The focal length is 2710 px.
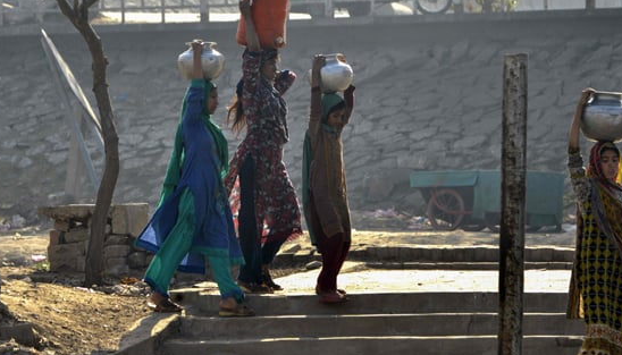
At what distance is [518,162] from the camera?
38.2 ft

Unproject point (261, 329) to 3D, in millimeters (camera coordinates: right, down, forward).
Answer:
(-284, 876, 15588)

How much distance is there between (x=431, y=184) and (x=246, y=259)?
1536 cm

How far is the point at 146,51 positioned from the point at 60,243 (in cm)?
2311

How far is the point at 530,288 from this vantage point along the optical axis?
53.7 feet

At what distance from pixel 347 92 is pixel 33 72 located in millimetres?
28003

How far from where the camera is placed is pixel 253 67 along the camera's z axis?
16881 millimetres

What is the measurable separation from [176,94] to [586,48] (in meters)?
6.44

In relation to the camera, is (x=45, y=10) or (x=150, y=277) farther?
(x=45, y=10)

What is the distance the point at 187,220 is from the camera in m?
15.5

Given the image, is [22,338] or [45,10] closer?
[22,338]

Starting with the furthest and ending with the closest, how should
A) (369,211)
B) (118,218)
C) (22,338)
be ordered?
1. (369,211)
2. (118,218)
3. (22,338)

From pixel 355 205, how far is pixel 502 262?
76.3 feet

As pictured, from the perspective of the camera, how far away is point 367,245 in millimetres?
21270

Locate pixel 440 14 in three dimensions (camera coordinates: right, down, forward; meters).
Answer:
(1.98, -2.49, 41.28)

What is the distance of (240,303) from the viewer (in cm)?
1582

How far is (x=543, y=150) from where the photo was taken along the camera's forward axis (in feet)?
118

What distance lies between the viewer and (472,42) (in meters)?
41.4

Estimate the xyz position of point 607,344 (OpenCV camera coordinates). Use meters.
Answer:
(1.40, 0.79, 12.80)

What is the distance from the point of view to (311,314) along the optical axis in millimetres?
15926

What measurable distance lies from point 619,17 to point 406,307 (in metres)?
24.9

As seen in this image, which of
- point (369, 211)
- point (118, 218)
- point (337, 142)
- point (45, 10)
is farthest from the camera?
point (45, 10)
